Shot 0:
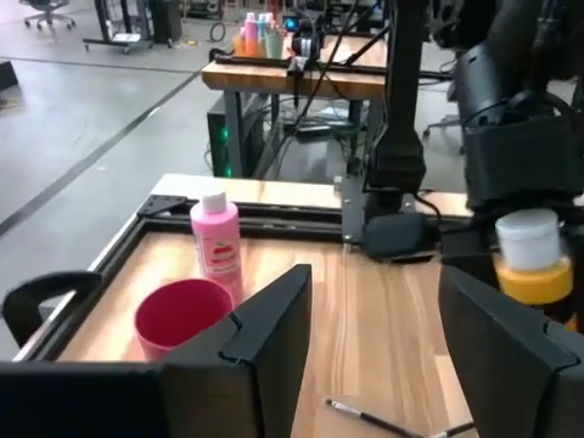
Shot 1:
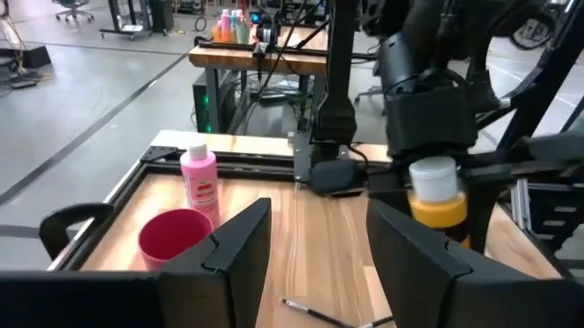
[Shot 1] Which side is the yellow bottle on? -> right
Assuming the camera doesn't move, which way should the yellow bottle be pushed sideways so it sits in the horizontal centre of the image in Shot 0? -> left
